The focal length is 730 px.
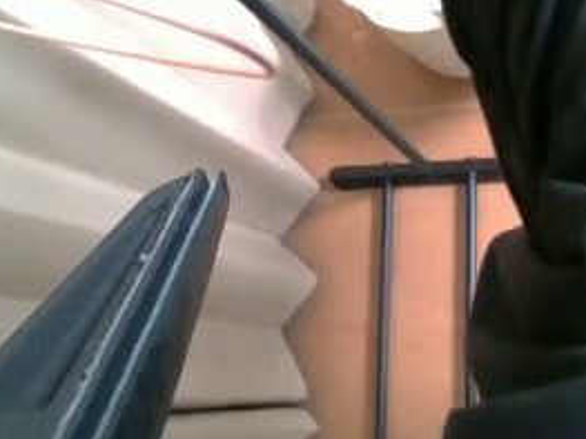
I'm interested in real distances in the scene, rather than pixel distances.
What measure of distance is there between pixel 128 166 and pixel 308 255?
0.53 meters

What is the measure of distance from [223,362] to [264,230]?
30.7cm

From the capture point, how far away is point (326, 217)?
145.1 centimetres

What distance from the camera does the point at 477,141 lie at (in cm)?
132.2

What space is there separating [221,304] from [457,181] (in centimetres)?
47.9

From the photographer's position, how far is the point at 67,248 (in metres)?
0.90

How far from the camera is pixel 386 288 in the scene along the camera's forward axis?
4.417ft

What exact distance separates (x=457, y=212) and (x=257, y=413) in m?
0.50

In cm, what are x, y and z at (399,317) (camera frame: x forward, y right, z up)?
(133.0, 20.0, -18.2)

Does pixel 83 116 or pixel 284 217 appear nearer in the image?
pixel 83 116

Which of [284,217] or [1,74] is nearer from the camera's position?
[1,74]

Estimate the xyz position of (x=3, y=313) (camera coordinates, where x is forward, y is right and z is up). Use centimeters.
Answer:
(82.9, -29.7, -9.9)

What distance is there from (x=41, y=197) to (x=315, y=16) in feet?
2.88

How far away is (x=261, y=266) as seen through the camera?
124.9 cm

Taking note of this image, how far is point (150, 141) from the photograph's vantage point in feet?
3.37

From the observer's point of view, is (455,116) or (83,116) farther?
(455,116)

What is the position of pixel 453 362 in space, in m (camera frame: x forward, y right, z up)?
(1.251, 0.284, -0.253)

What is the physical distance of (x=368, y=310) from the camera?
1.36 metres

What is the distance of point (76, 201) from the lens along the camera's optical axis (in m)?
0.92

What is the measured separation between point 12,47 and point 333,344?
31.06 inches

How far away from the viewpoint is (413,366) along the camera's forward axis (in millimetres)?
1295
